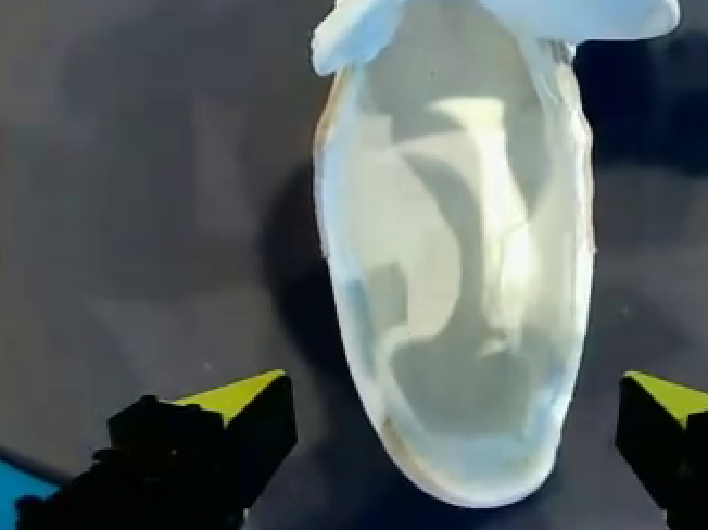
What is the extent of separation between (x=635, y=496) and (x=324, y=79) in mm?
313

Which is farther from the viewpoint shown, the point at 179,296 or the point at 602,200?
the point at 179,296

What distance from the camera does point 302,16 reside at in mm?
226

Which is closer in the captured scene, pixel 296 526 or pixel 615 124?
pixel 615 124

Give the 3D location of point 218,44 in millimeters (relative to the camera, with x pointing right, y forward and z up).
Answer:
(-83, 233, 120)

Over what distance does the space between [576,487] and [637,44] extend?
270 millimetres

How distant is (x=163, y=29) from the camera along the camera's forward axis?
0.237 meters

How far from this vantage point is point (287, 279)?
0.238 m

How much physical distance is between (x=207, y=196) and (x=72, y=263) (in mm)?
110

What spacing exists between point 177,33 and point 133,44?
0.107 ft

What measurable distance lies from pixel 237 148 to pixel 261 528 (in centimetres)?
22.7

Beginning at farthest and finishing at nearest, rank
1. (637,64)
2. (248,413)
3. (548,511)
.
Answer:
(548,511) > (637,64) > (248,413)

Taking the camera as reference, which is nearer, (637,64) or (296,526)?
(637,64)

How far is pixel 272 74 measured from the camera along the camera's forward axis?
0.231m

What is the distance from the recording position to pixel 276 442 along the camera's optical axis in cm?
10.7

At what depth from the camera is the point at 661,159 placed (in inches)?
8.25

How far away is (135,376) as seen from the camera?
10.01 inches

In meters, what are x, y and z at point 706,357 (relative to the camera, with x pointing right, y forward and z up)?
(0.208, 0.215, -0.065)

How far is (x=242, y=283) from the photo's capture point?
0.241 metres

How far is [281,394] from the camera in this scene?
10.9 centimetres

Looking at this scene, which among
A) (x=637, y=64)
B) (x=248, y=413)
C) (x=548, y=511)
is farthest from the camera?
(x=548, y=511)

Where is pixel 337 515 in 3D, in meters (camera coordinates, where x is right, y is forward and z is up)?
(-0.017, 0.248, -0.150)

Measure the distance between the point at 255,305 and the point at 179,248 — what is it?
54mm
